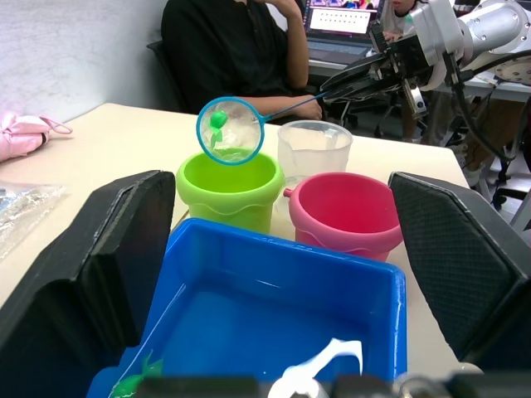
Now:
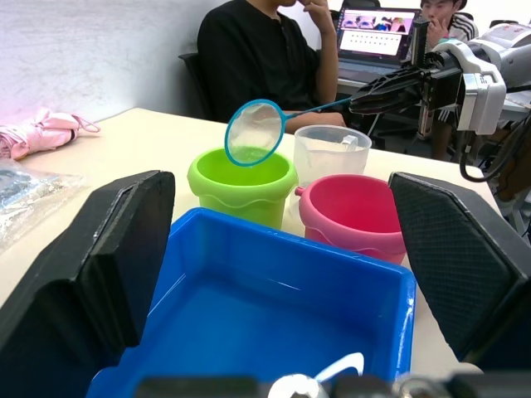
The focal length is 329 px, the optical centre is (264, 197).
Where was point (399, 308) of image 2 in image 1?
[392, 306]
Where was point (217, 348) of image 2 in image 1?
[223, 355]
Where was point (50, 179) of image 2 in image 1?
[27, 191]
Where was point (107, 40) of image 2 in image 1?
[69, 33]
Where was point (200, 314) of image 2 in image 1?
[202, 323]
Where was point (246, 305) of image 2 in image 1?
[246, 309]
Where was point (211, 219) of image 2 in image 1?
[206, 230]
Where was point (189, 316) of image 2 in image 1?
[192, 325]
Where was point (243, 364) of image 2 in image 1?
[250, 369]
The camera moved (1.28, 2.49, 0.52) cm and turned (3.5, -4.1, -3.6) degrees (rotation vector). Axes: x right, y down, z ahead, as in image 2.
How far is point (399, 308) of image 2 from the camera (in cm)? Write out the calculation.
Match in image 1: (392, 306)
Lens distortion: small
Corrected for the turn = (392, 306) rotated by (-3.5, 4.1, 3.6) degrees = (415, 342)
Disparity in y = 342 - 308 = 34 px
Pixels from centre = 342 - 197 = 145 px
Depth = (focal length * move down - pixels from centre * move ahead) / disparity = (329 * 2.49 - 145 * 0.52) / 34 = (819.21 - 75.4) / 34 = 743.81 / 34 = 21.9 cm
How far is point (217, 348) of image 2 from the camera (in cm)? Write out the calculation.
Match in image 1: (223, 355)
Lens distortion: small
Corrected for the turn = (223, 355) rotated by (-3.5, 4.1, 3.6) degrees = (235, 377)
Disparity in y = 377 - 348 = 29 px
Pixels from centre = 377 - 197 = 180 px
Depth = (focal length * move down - pixels from centre * move ahead) / disparity = (329 * 2.49 - 180 * 0.52) / 29 = (819.21 - 93.6) / 29 = 725.61 / 29 = 25.0 cm
